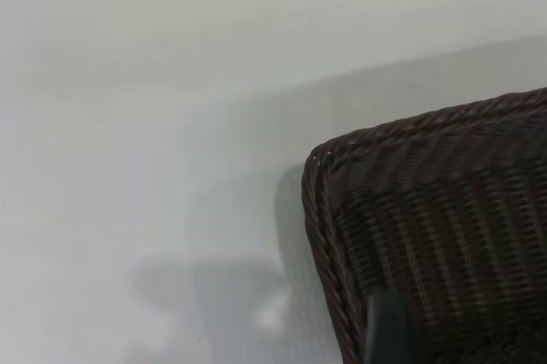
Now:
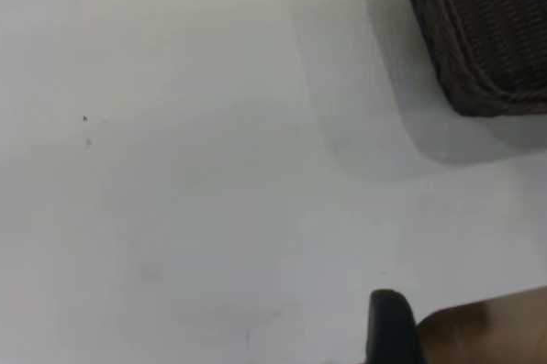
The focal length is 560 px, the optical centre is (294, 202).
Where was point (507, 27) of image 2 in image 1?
[426, 266]
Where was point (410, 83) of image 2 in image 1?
[320, 332]
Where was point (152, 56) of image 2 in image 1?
[20, 311]
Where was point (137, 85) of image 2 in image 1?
[1, 350]
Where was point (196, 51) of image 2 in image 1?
[73, 302]
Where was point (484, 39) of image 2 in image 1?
[400, 283]
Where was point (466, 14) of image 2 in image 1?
[383, 251]
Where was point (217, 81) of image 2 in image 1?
[97, 339]
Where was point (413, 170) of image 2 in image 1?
out of view
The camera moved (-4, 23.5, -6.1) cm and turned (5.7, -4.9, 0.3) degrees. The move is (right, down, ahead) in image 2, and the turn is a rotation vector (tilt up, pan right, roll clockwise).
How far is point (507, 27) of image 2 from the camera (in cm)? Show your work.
Match in image 1: (426, 266)
Lens distortion: small
Without the rotation = (426, 266) rotated by (-5.7, 4.9, -0.3) degrees = (481, 325)
Disparity in y = 325 - 27 = 298 px
Pixels from centre = 325 - 202 = 123 px
Depth = (focal length × move down - pixels from centre × move ahead) / disparity = (560 × 23.5 - 123 × (-6.1)) / 298 = (13160 - (-750.3)) / 298 = 13910.3 / 298 = 46.7 cm
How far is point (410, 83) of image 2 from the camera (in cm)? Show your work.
Match in image 1: (320, 332)
Lens distortion: small
Without the rotation = (320, 332) rotated by (-5.7, 4.9, -0.3) degrees = (371, 393)
Disparity in y = 393 - 83 = 310 px
Pixels from centre = 393 - 202 = 191 px
Depth = (focal length × move down - pixels from centre × move ahead) / disparity = (560 × 23.5 - 191 × (-6.1)) / 310 = (13160 - (-1165.1)) / 310 = 14325.1 / 310 = 46.2 cm
